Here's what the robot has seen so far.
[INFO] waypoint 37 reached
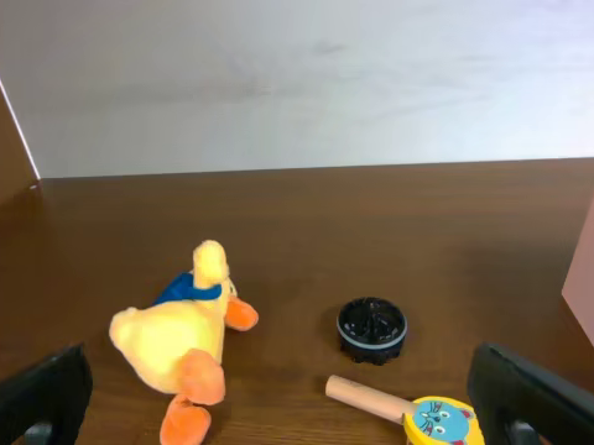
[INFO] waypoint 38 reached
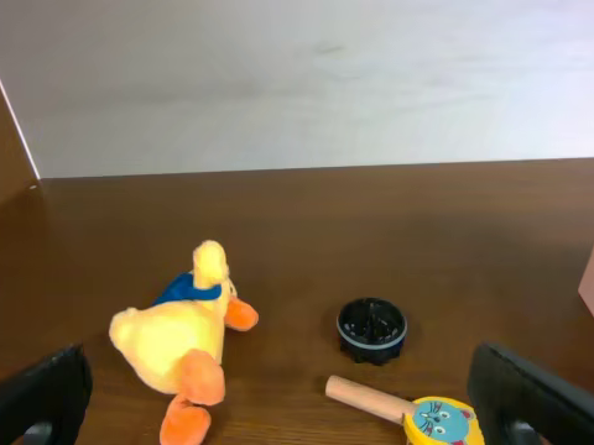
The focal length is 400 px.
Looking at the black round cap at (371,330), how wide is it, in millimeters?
51

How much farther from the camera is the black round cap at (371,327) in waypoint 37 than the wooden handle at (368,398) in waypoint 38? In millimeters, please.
41

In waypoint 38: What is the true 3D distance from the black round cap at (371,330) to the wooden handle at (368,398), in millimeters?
54

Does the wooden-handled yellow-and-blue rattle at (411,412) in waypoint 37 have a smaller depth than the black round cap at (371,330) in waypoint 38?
Yes

